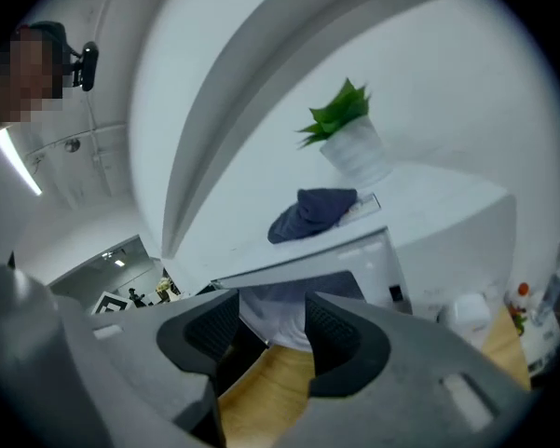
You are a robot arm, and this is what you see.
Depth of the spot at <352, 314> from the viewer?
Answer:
Somewhere near 58 millimetres.
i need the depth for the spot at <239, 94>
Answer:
375 millimetres from the camera.
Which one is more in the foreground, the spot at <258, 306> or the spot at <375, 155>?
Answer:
The spot at <375, 155> is closer.
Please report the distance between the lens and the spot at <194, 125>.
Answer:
About 392 millimetres.
